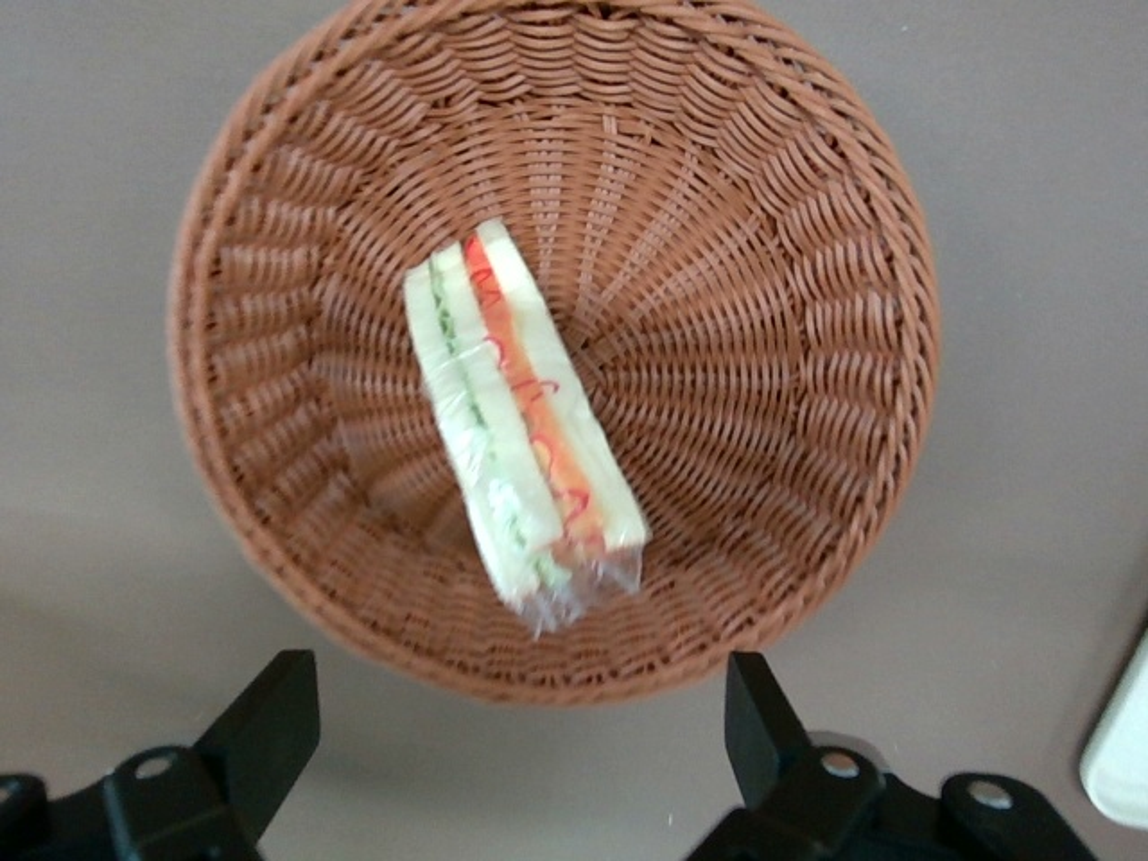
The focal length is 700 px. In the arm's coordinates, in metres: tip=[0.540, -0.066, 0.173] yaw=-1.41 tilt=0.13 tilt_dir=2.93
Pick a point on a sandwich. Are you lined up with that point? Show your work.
Sandwich: at (522, 431)
Spot straight below the gripper: (542, 579)
Gap right in the image ≈ -0.008 m
Gap up in the image ≈ 0.036 m
Image right, in the arm's axes = (cos(yaw), sin(yaw)) = (cos(-1.41), sin(-1.41)) = (0.160, -0.987)
Image up, in the arm's axes = (-sin(yaw), cos(yaw)) = (0.987, 0.160)
Move = gap right · image right + gap up · image up = -0.008 · (0.160, -0.987) + 0.036 · (0.987, 0.160) = (0.034, 0.014) m
New position = tip + move = (0.540, -0.066) + (0.034, 0.014) = (0.574, -0.052) m
Length of the move = √(0.034² + 0.014²) = 0.037 m
Lined up (within 0.02 m)? 0.037 ≥ 0.02, so no
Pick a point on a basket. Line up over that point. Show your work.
Basket: at (754, 323)
Spot straight below the gripper: (542, 579)
Gap right in the image ≈ 0.082 m
Gap up in the image ≈ 0.060 m
Image right, in the arm's axes = (cos(yaw), sin(yaw)) = (cos(-1.41), sin(-1.41)) = (0.160, -0.987)
Image up, in the arm's axes = (-sin(yaw), cos(yaw)) = (0.987, 0.160)
Move = gap right · image right + gap up · image up = 0.082 · (0.160, -0.987) + 0.060 · (0.987, 0.160) = (0.072, -0.071) m
New position = tip + move = (0.540, -0.066) + (0.072, -0.071) = (0.612, -0.137) m
Length of the move = √(0.072² + (-0.071)²) = 0.101 m
Lined up to begin with (within 0.02 m)? 0.101 ≥ 0.02, so no
